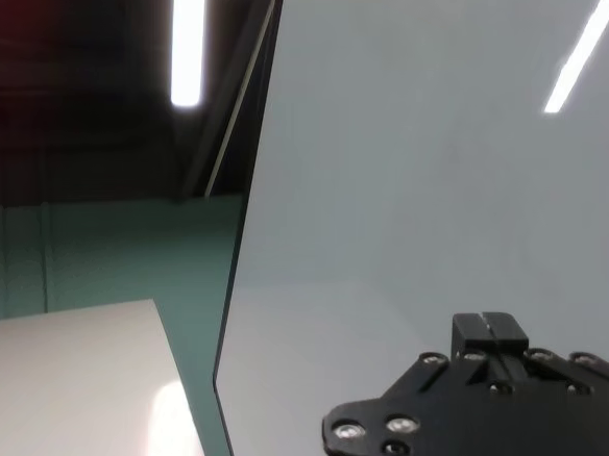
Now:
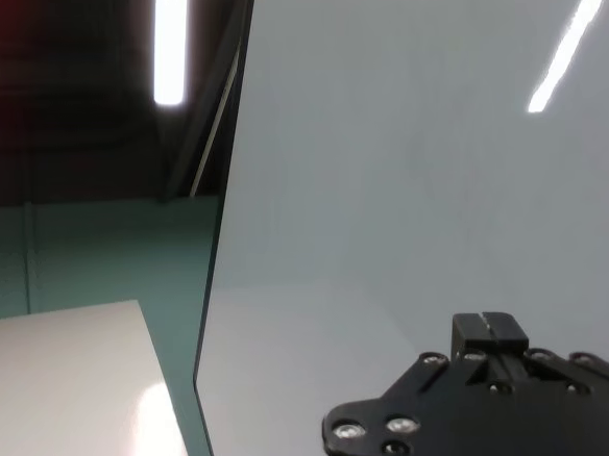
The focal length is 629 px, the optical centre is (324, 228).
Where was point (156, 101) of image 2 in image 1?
[173, 102]
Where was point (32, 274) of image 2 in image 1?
[50, 273]
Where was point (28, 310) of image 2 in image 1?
[45, 309]
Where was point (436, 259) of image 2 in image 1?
[472, 263]
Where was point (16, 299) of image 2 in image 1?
[33, 297]
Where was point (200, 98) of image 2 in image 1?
[216, 99]
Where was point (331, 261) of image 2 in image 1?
[360, 263]
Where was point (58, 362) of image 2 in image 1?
[76, 361]
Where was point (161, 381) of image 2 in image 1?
[177, 380]
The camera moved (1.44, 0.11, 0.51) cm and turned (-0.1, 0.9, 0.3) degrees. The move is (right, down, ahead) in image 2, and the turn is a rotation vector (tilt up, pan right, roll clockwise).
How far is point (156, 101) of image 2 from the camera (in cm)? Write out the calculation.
In image 1: (173, 102)
Lens distortion: small
Without the rotation = (173, 102) rotated by (0.1, -0.9, -0.3) degrees = (162, 101)
Shift in x = 162 − 156 = 6 px, too small to triangulate
Depth by eye ≈ 188.8 cm
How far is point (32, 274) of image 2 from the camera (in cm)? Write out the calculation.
In image 1: (50, 273)
Lens distortion: small
Without the rotation = (50, 273) rotated by (0.1, -0.9, -0.3) degrees = (38, 274)
Shift in x = 38 − 32 = 6 px, too small to triangulate
Depth by eye ≈ 190.2 cm
